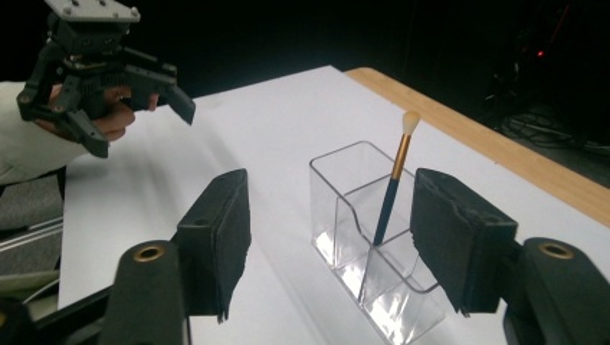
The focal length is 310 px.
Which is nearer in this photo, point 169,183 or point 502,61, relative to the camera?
point 169,183

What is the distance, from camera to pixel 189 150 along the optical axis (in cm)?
44.8

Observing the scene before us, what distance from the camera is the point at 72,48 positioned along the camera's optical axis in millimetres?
277

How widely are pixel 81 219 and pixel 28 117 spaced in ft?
0.474

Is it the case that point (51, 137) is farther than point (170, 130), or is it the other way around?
point (170, 130)

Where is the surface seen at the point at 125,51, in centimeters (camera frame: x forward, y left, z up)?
(31.8, 18.3, 12.4)

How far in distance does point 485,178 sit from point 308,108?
0.289 metres

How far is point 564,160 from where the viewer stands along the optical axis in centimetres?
148.5

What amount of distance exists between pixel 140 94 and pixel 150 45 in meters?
0.695

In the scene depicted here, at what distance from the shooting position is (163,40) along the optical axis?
920 mm

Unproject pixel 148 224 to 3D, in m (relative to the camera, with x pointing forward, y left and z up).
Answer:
(0.342, 0.171, -0.058)

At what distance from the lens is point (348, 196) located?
0.769 ft

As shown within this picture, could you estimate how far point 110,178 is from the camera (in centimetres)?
40.1

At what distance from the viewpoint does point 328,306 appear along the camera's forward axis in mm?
268

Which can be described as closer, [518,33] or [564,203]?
[564,203]

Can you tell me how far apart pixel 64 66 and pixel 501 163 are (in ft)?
1.730

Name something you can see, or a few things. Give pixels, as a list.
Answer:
- organizer (367, 237)

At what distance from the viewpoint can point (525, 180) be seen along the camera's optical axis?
0.383 meters
